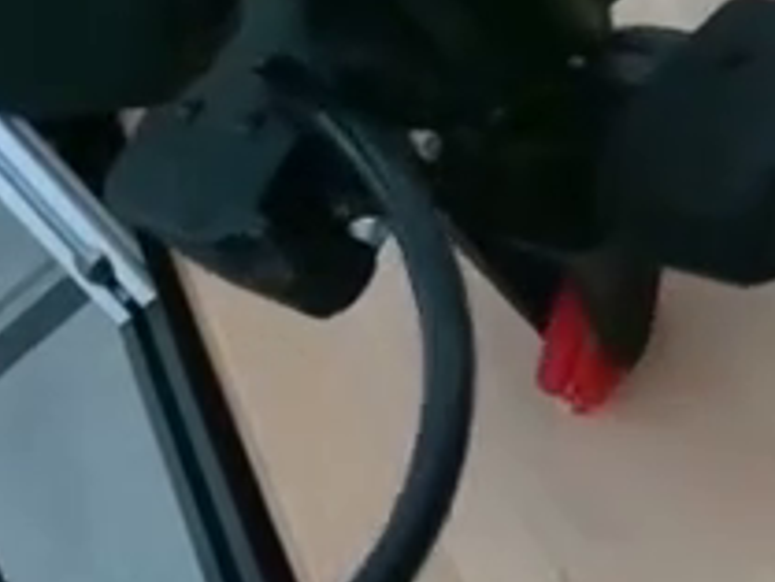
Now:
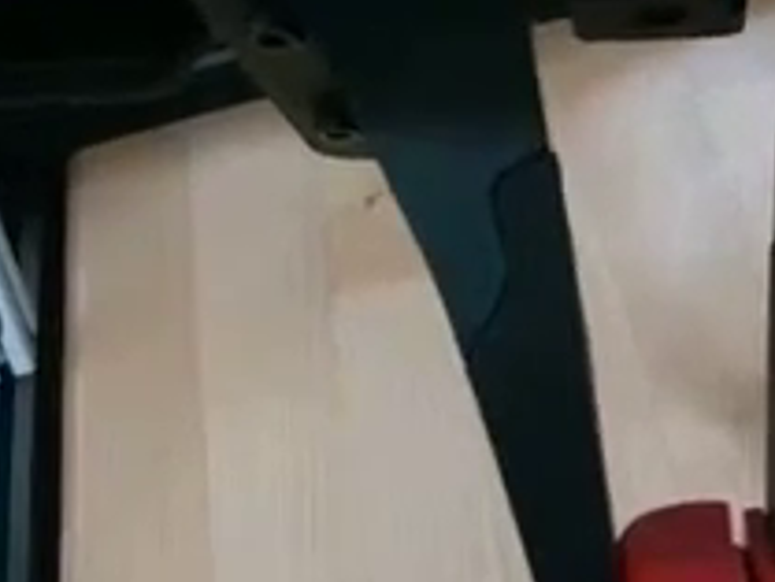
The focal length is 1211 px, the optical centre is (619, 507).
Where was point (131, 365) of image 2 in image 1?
hidden
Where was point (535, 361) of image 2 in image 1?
moved
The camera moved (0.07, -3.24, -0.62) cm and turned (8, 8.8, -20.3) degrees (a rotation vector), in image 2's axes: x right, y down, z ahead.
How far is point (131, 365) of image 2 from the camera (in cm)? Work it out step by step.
Match in image 1: hidden, so can't triangulate
Estimated depth ≈ 40.9 cm
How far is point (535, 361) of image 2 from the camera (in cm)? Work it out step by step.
Match in image 1: it moved, so can't triangulate
Estimated depth ≈ 10.9 cm
